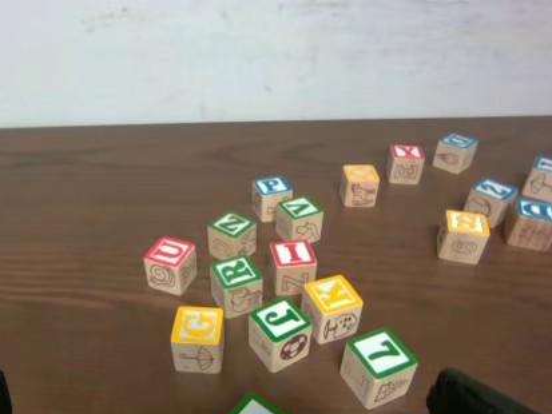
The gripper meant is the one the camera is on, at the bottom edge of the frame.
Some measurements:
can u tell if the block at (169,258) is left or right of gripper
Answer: left
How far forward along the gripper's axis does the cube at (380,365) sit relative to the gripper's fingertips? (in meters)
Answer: 0.118
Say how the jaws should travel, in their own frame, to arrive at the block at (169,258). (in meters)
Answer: left 0.035 / down 0.083 / forward 0.216
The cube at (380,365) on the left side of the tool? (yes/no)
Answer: No
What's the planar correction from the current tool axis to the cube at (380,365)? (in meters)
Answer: right 0.093 / down 0.098
